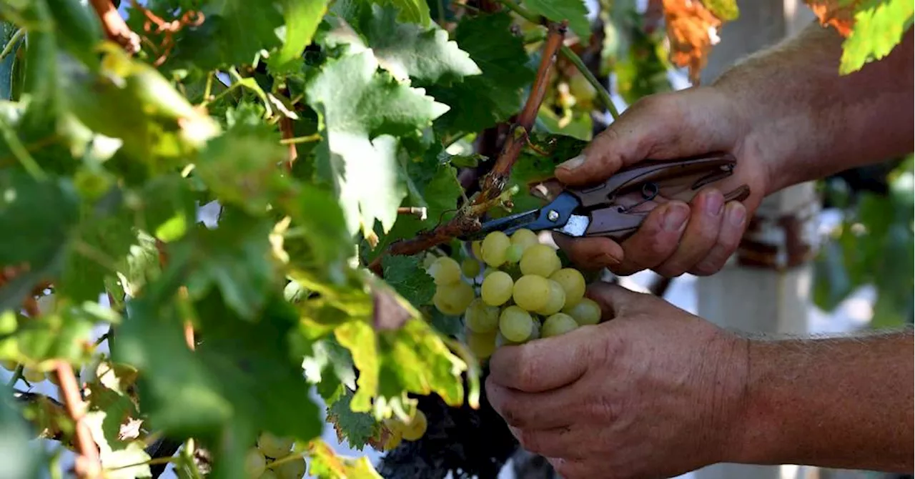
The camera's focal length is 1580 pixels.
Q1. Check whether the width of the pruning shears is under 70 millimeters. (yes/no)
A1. yes

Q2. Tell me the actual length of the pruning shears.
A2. 204 millimeters

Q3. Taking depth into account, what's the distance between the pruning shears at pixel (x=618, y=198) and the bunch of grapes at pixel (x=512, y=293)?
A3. 162 millimeters

